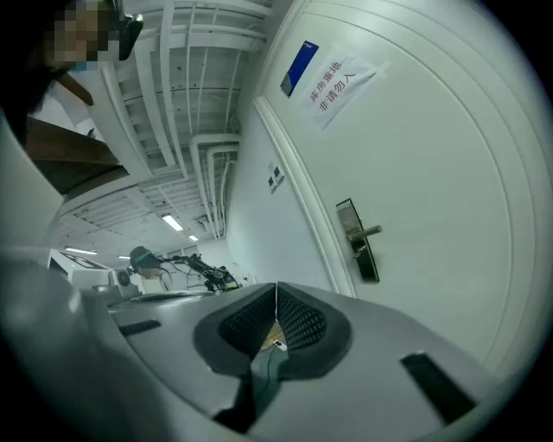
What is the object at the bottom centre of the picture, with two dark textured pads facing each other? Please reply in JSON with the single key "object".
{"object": "gripper"}
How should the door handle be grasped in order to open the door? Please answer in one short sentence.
Close the gripper firmly around the lever, rotate it to release the latch, and then move the door gently.
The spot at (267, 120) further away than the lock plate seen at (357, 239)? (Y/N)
Y
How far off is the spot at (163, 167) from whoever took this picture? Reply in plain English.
Maybe 46.3 inches.
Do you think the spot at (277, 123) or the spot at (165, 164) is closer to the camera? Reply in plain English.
Looks like the spot at (277, 123).
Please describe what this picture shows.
A fisheye view over a grey gripper shows a white door with a paper notice in red Chinese characters, beside an indoor space with exposed white pipes and beams overhead and a person partly visible at the upper left.
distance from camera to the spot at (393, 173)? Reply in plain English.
Approximately 11.0 inches.
